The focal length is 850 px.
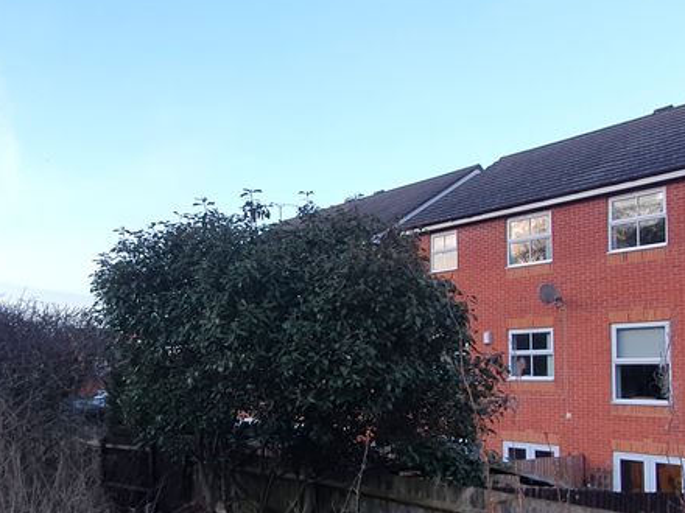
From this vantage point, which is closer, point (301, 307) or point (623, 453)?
point (301, 307)

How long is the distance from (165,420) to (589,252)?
12478 mm

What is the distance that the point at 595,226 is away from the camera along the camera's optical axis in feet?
62.8

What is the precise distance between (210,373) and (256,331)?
2.30 feet

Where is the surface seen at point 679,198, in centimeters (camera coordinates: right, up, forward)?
(633, 102, 1773)

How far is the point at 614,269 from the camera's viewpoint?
1856 centimetres

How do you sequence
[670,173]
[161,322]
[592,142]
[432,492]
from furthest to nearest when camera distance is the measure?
[592,142] > [670,173] > [161,322] > [432,492]

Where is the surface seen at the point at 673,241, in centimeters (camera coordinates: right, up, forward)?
(622, 19, 1764)

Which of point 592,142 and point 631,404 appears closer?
point 631,404

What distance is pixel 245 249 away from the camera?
9173 mm

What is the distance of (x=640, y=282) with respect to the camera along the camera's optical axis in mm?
18052

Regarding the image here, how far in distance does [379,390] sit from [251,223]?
2.66 metres

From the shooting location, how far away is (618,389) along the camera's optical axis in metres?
18.2

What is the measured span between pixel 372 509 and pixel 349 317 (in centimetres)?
192

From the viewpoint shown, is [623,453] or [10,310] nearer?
[10,310]

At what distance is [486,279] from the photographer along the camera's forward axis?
21185 millimetres

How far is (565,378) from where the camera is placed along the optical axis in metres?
19.1

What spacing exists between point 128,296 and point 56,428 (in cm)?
172

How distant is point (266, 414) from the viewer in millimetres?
8490

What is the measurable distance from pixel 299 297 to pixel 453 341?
64.7 inches

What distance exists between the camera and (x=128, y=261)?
31.7 feet

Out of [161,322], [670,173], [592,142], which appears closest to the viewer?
[161,322]

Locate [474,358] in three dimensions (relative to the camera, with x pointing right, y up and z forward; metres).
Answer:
(1.37, -1.14, 9.46)
